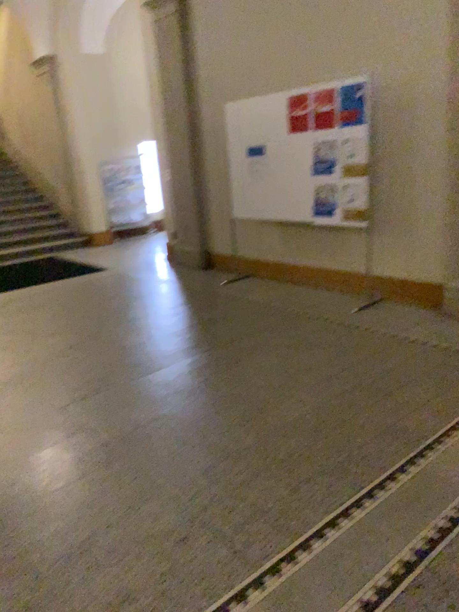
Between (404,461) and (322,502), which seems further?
(404,461)

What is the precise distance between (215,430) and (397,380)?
1.21 m

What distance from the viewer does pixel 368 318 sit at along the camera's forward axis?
170 inches

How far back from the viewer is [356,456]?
240 centimetres

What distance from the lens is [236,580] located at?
1.72m

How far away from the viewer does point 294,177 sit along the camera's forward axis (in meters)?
4.92

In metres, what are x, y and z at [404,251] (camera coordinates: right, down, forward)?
(1.54, -0.42, 4.45)

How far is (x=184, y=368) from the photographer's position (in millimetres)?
3578

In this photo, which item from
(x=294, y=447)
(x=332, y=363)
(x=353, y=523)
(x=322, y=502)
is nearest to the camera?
(x=353, y=523)

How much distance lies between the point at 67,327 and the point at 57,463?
7.91 ft

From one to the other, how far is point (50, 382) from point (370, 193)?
10.2 ft

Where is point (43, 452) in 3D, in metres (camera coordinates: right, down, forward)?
(-0.97, 0.80, 2.66)

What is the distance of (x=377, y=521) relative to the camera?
1977mm

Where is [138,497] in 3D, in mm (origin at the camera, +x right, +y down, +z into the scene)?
(-397, 876, 2240)

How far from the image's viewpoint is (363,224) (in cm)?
452

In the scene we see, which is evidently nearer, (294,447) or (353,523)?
(353,523)

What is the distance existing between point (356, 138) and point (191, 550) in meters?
3.50

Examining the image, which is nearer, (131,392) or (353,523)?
(353,523)

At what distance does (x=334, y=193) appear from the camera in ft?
14.9

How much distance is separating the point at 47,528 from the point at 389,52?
4141mm

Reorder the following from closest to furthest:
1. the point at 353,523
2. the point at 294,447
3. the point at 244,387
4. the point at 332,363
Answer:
the point at 353,523, the point at 294,447, the point at 244,387, the point at 332,363

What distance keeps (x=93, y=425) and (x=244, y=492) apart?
108cm

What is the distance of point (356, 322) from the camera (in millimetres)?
4223
